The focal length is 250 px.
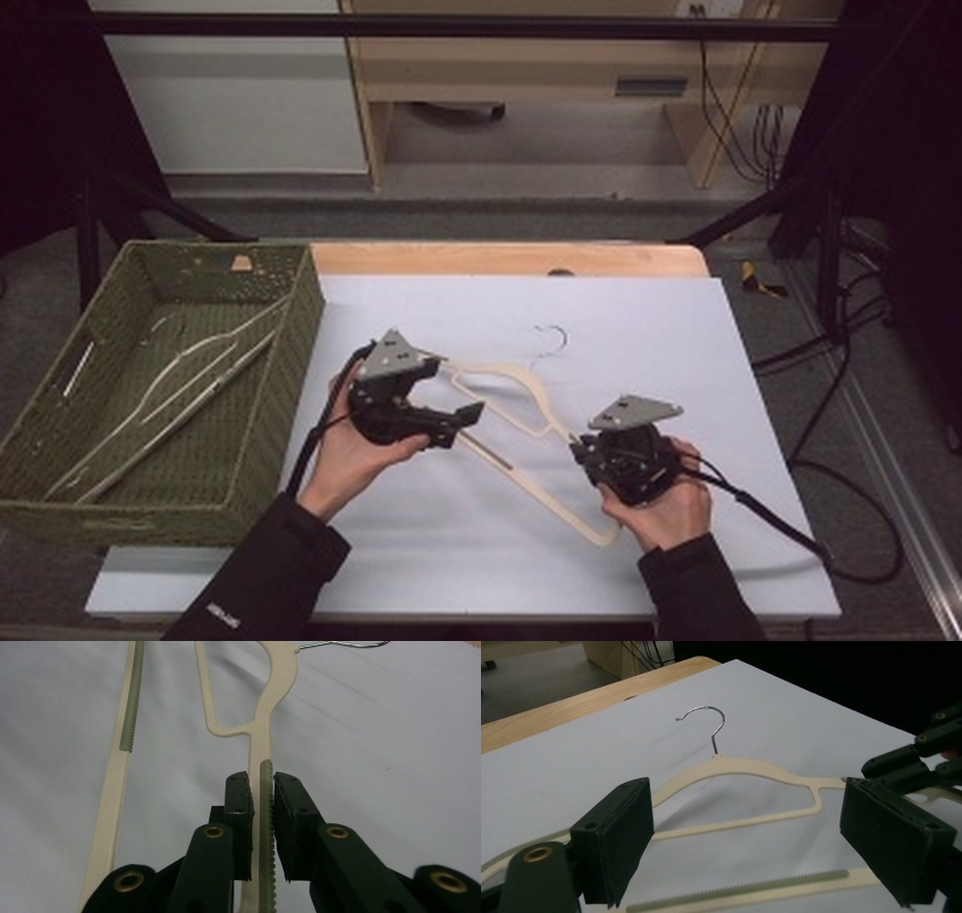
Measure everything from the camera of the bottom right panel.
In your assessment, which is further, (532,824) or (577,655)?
(577,655)

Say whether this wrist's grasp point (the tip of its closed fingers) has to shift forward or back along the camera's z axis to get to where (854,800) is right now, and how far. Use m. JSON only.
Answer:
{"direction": "back", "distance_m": 0.023}

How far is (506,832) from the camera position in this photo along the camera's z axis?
21.5 cm

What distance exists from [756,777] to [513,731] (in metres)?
0.34

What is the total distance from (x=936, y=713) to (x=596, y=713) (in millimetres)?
382

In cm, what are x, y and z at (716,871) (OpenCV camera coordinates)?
(-0.5, 8.1, 21.1)

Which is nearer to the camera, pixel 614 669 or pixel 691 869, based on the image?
pixel 691 869

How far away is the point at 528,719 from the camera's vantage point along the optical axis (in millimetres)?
356

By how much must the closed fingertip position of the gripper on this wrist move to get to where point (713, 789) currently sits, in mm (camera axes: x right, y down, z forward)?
(-19, 6, 162)

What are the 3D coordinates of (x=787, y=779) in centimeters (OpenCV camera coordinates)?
(5.7, 0.2, 21.3)

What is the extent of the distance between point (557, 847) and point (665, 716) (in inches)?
12.60

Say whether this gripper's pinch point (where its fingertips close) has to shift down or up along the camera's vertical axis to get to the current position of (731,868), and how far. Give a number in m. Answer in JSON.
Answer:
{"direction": "down", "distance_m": 0.072}

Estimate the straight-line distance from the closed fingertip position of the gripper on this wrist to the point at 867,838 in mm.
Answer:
52

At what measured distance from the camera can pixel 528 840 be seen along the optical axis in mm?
212

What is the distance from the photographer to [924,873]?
0.212ft

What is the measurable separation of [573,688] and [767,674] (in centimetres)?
146.5

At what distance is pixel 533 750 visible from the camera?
28.7 cm

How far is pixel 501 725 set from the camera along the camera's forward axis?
34.0 cm

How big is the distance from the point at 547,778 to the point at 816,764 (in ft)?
1.03

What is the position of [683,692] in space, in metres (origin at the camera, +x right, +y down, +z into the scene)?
(-0.065, -0.143, 0.416)

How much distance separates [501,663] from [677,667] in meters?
1.85

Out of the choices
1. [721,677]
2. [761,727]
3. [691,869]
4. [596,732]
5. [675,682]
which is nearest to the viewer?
[691,869]

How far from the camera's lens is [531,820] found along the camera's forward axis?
22.5cm

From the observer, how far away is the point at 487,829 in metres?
0.21

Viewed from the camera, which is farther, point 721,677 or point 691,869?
point 721,677

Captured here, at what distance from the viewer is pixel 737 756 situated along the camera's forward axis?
0.32 m

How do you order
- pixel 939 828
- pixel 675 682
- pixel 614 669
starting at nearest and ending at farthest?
pixel 939 828 < pixel 675 682 < pixel 614 669
